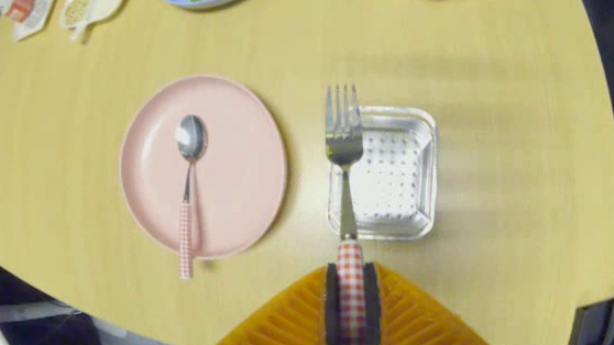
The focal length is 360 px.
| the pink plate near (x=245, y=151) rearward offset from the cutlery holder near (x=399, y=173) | 5.4 cm |
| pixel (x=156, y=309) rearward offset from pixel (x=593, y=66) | 10.5 cm |
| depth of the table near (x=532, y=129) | 30.1 cm |
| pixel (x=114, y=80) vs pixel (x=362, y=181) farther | Pixel (x=114, y=80) |
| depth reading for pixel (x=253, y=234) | 34.5 cm |
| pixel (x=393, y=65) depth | 34.4 cm |
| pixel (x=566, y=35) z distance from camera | 29.3 cm |
